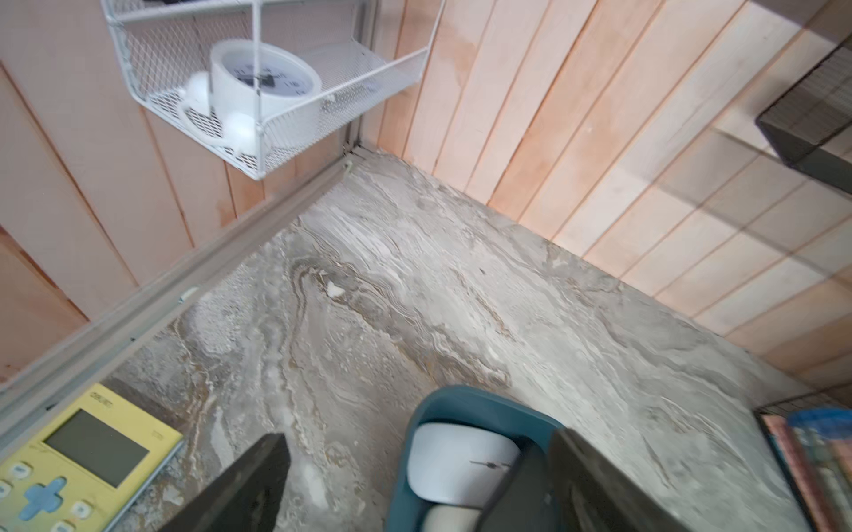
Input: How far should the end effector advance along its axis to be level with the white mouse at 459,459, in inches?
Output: 3.9 inches
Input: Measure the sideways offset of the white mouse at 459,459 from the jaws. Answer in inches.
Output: 1.4 inches right
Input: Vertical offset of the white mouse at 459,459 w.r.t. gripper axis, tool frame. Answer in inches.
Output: 6.4 inches down
